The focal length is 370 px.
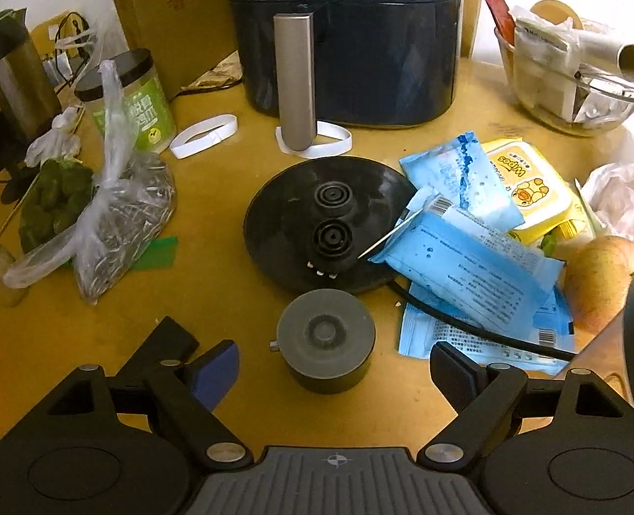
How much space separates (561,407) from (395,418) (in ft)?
0.50

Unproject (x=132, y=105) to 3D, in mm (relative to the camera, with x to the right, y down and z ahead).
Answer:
(-182, -146, 304)

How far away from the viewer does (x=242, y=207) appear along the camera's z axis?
12.18 inches

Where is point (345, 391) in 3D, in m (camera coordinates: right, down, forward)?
(0.016, 0.081, 0.213)

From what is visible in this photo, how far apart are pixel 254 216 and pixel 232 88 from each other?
0.26 m

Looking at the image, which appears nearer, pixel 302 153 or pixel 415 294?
pixel 415 294

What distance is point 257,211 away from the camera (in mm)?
280

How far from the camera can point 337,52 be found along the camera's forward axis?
299mm

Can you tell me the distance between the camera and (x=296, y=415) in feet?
0.68

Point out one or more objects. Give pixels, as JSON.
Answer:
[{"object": "black cord", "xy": [479, 333]}]

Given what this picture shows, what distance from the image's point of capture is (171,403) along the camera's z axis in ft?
0.23

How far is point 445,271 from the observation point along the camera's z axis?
0.23m

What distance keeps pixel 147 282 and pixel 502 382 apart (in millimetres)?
262

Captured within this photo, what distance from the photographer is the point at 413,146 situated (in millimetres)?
353

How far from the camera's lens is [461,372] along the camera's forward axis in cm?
9.9

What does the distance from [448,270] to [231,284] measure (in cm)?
15.2

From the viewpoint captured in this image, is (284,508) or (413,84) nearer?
(284,508)

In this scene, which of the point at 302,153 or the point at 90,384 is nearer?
the point at 90,384
